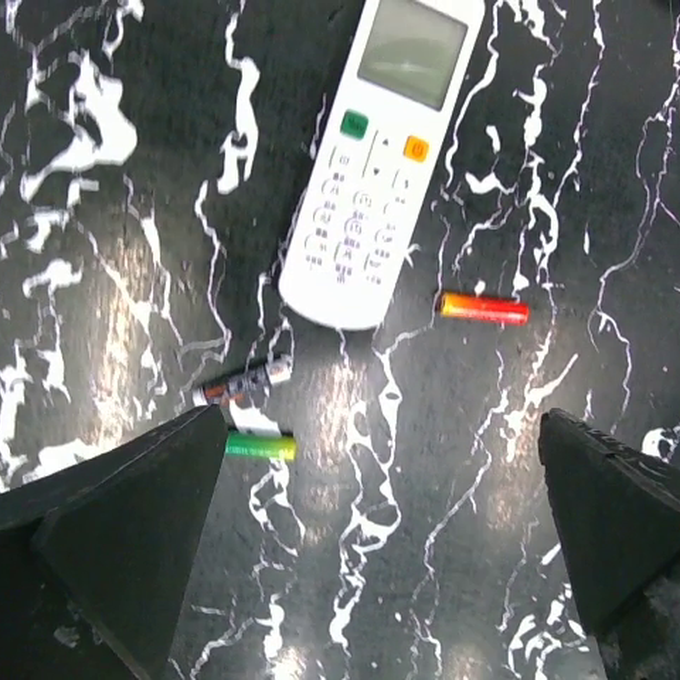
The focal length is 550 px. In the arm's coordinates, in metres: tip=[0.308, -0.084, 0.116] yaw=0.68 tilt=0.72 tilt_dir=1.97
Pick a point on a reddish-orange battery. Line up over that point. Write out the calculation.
Reddish-orange battery: pixel (458, 305)
Where the gripper would land: (324, 346)
Offset right in the picture: about 0.059 m
Offset up in the picture: about 0.019 m
Picture right, in the arm's axes = (cos(yaw), sin(yaw)) = (cos(0.68), sin(0.68)) = (0.778, 0.629)
Picture up, in the arm's axes = (-sin(yaw), cos(yaw)) = (-0.629, 0.778)
Move = offset right * picture right + offset up * picture up = 0.059 * (0.778, 0.629) + 0.019 * (-0.629, 0.778) = (0.034, 0.052) m
New position = tip + move = (0.308, -0.084) + (0.034, 0.052) = (0.342, -0.032) m
Distance to move = sqrt(0.034^2 + 0.052^2) = 0.062 m
Lined up before the move (within 0.02 m)? 0.062 >= 0.02, so no
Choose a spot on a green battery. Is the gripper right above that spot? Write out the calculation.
Green battery: pixel (240, 445)
Where the gripper would land: (324, 346)
Offset right in the picture: about -0.039 m
Offset up in the picture: about -0.042 m
Picture right, in the arm's axes = (cos(yaw), sin(yaw)) = (cos(0.68), sin(0.68)) = (0.778, 0.629)
Picture up, in the arm's axes = (-sin(yaw), cos(yaw)) = (-0.629, 0.778)
Move = offset right * picture right + offset up * picture up = -0.039 * (0.778, 0.629) + (-0.042) * (-0.629, 0.778) = (-0.004, -0.057) m
New position = tip + move = (0.308, -0.084) + (-0.004, -0.057) = (0.304, -0.141) m
Distance to move = sqrt((-0.004)^2 + (-0.057)^2) = 0.057 m
Lined up (within 0.02 m)? 0.057 >= 0.02, so no
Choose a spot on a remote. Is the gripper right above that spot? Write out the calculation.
Remote: pixel (391, 109)
Where the gripper would land: (324, 346)
Offset right in the picture: about 0.022 m
Offset up in the picture: about 0.098 m
Picture right, in the arm's axes = (cos(yaw), sin(yaw)) = (cos(0.68), sin(0.68)) = (0.778, 0.629)
Picture up, in the arm's axes = (-sin(yaw), cos(yaw)) = (-0.629, 0.778)
Move = offset right * picture right + offset up * picture up = 0.022 * (0.778, 0.629) + 0.098 * (-0.629, 0.778) = (-0.045, 0.090) m
New position = tip + move = (0.308, -0.084) + (-0.045, 0.090) = (0.263, 0.006) m
Distance to move = sqrt((-0.045)^2 + 0.090^2) = 0.101 m
Lined up (within 0.02 m)? 0.101 >= 0.02, so no
